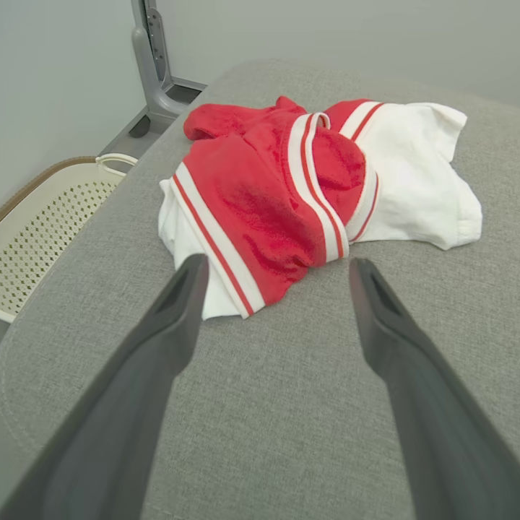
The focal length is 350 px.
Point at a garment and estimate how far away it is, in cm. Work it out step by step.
Pixel: (299, 183)
Endpoints: (159, 222), (456, 173)
Size in the image = sqrt((456 - 159)^2 + (222 - 173)^2) = 301 px
Physical size: about 21.9 cm
Depth = focal length * physical size / size in the image = 350 * 21.9 / 301 = 25.5 cm
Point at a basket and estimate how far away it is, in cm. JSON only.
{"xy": [6, 257], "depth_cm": 55.1}
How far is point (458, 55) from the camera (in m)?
0.693
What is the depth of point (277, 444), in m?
0.196
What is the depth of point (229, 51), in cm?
84.0
